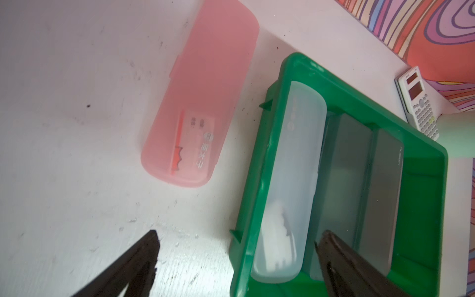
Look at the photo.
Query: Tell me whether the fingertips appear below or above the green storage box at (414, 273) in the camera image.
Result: above
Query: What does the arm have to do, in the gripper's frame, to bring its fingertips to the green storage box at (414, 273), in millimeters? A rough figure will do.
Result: 317 right, 238 down and 106 forward
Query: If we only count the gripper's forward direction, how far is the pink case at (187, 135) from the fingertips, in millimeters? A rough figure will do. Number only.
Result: 99
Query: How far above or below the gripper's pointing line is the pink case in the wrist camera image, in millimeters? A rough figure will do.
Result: 18 up
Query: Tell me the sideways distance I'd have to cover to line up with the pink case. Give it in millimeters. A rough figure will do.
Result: 54 left
